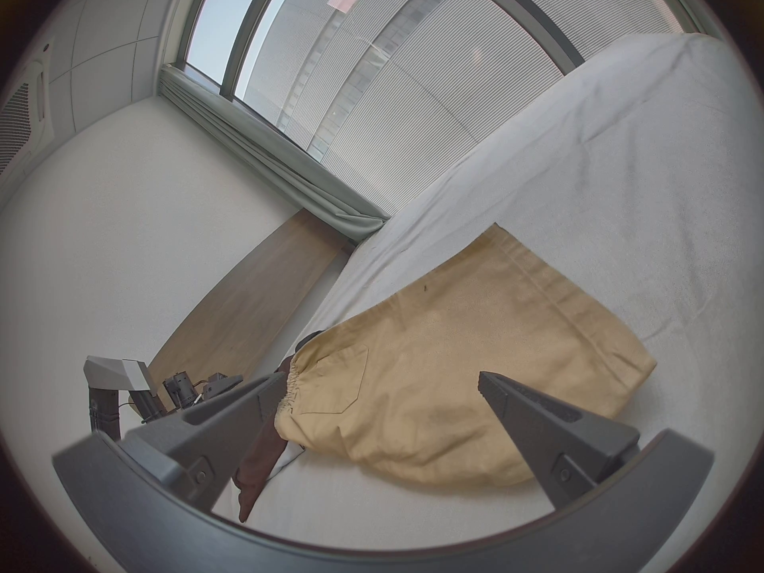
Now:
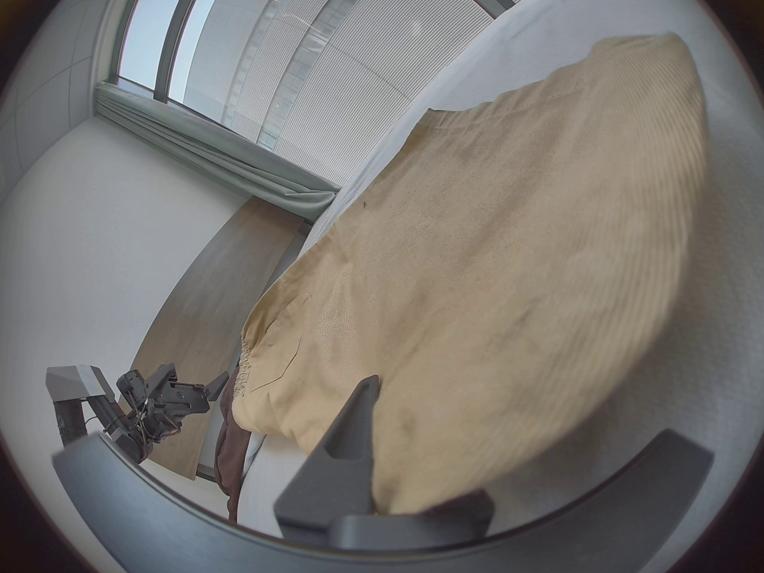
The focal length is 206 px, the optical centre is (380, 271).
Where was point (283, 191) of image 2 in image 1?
[335, 211]
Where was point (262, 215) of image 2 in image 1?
[310, 229]
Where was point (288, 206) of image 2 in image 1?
[336, 225]
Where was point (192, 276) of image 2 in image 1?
[236, 275]
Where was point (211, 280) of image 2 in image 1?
[253, 283]
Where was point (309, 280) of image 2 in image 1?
[368, 340]
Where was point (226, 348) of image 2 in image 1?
[258, 350]
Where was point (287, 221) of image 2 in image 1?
[333, 238]
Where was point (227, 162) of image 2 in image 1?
[285, 172]
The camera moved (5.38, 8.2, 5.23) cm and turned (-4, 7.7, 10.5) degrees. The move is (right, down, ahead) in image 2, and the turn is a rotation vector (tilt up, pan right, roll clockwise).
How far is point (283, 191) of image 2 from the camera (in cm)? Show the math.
Same point in image 1: (335, 211)
Lens distortion: too large to triangulate
Depth by eye ≈ 108.7 cm
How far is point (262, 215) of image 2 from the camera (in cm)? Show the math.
Same point in image 1: (310, 229)
Lens distortion: too large to triangulate
Depth by eye ≈ 114.3 cm
